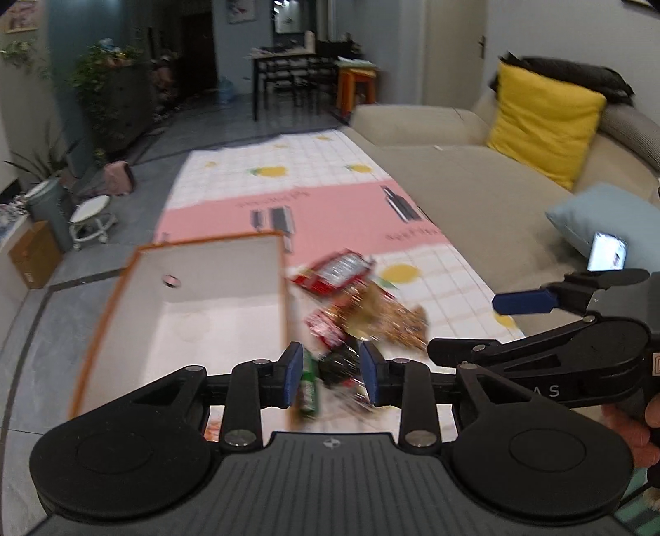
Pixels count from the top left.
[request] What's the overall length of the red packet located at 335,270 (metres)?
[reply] ~0.105 m
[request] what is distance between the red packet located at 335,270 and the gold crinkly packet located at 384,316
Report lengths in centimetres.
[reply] ~10.2 cm
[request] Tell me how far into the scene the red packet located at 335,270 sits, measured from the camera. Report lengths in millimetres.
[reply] ~447 mm
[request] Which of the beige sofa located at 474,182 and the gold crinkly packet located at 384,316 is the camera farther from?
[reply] the beige sofa
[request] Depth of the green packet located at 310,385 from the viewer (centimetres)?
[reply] ~32.4 cm
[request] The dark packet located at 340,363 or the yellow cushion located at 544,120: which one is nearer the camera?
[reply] the dark packet
